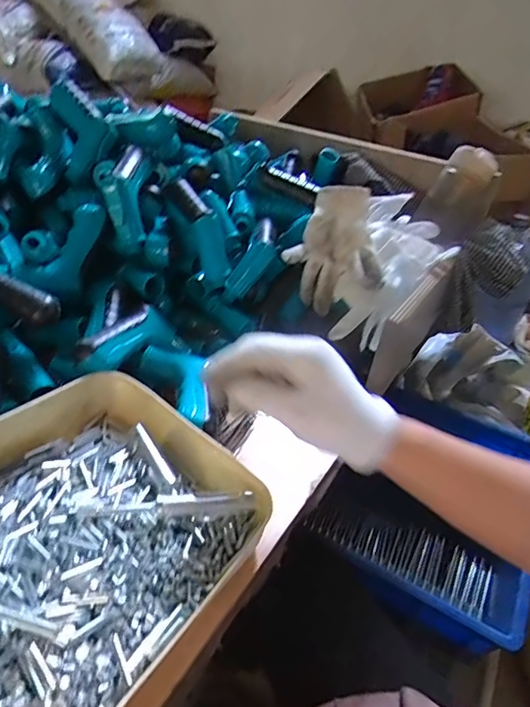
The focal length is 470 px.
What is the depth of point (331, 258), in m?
0.561
